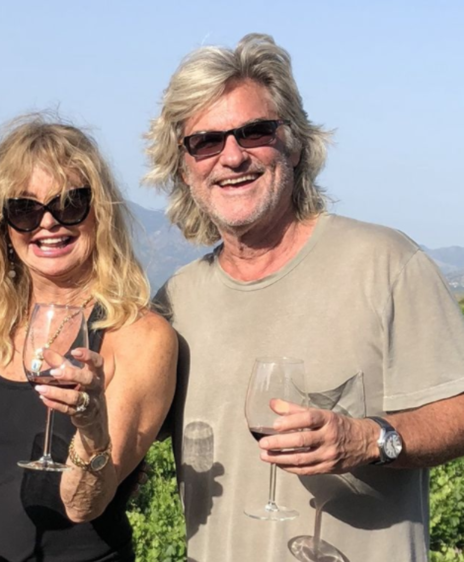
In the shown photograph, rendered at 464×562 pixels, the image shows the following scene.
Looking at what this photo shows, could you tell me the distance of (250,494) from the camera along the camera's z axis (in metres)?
3.78

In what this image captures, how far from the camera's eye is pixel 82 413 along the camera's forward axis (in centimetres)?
304

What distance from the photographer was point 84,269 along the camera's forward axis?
4.13 meters

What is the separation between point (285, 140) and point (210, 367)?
3.24ft

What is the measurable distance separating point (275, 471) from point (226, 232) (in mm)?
1092

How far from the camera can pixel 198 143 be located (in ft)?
13.5

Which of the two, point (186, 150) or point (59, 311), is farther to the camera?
point (186, 150)

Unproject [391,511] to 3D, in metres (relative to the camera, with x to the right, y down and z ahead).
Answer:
(0.58, 0.84, 3.69)

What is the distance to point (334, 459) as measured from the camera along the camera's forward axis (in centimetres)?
319

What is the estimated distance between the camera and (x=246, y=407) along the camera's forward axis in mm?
3324

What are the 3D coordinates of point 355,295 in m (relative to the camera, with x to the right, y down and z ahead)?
(0.46, 0.05, 3.76)

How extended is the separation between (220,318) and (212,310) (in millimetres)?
72

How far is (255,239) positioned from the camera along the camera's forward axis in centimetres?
404

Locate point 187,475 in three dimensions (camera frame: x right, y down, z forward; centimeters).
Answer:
(-17, 77, 400)

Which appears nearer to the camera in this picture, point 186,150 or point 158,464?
point 186,150

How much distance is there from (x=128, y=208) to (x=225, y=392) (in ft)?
2.96

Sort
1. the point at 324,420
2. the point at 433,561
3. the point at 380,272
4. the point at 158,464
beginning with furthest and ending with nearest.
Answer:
the point at 158,464, the point at 433,561, the point at 380,272, the point at 324,420

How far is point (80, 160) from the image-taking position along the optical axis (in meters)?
4.04

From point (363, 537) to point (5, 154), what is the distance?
203 cm

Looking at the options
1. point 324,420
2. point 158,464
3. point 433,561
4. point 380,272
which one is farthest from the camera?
point 158,464

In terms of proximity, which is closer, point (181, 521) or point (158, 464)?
point (181, 521)

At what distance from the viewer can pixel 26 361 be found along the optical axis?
10.4 feet

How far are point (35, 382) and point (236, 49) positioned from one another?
1779mm
